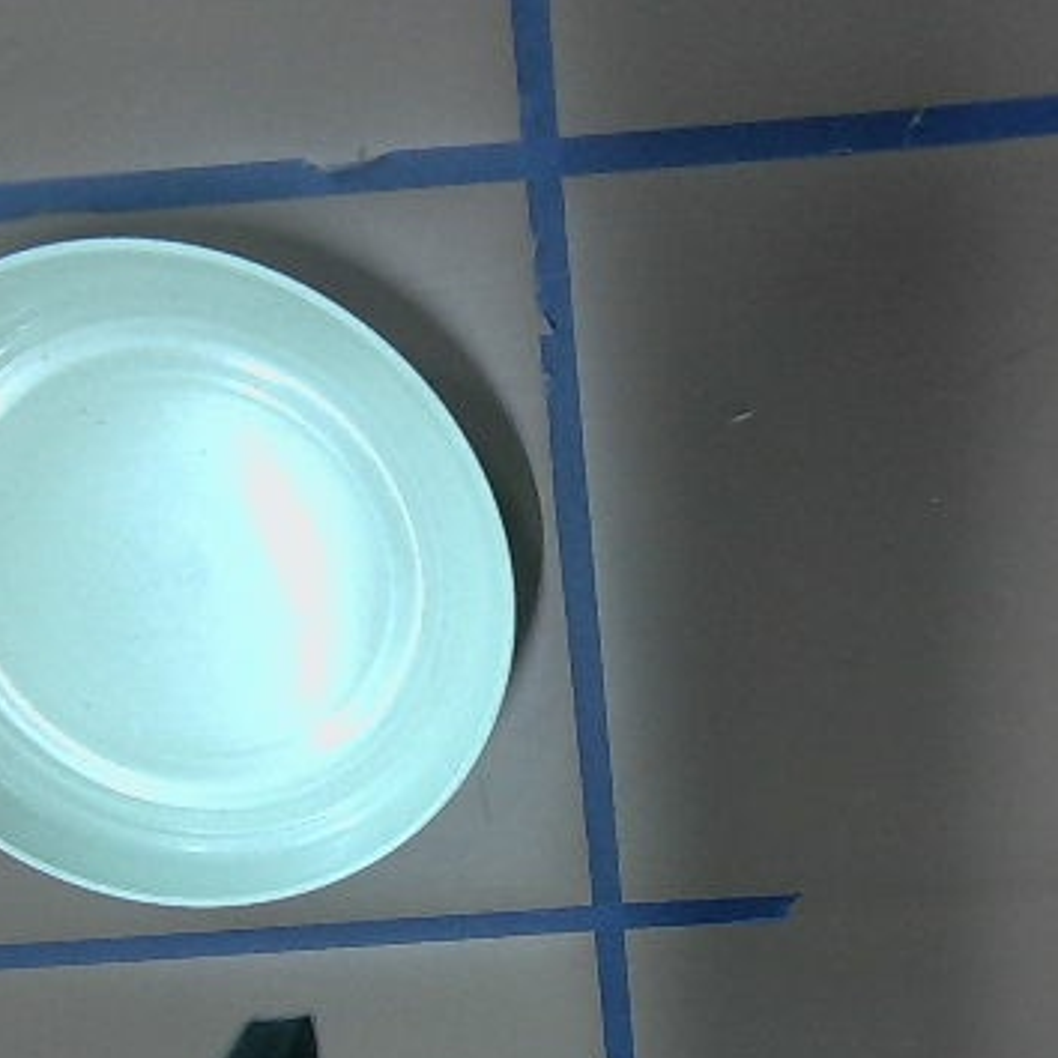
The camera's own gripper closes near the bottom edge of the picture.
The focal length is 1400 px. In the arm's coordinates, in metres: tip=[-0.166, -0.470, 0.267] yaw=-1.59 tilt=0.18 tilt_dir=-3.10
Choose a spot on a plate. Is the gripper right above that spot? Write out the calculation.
Plate: pixel (165, 575)
Spot straight below the gripper: (682, 495)
Offset right in the picture ≈ -0.153 m
Offset up in the picture ≈ -0.020 m
Picture right, in the arm's axes = (cos(yaw), sin(yaw)) = (cos(-1.59), sin(-1.59)) = (-0.019, -1.000)
Picture up, in the arm's axes = (-sin(yaw), cos(yaw)) = (1.000, -0.019)
Move = offset right × picture right + offset up × picture up = -0.153 × (-0.019, -1.000) + (-0.020) × (1.000, -0.019) = (-0.017, 0.153) m
Target = tip + move = (-0.166, -0.470) + (-0.017, 0.153) = (-0.183, -0.317) m
Length of the move = √((-0.017)² + 0.153²) = 0.154 m
Lined up (within 0.02 m)? 0.154 ≥ 0.02, so no
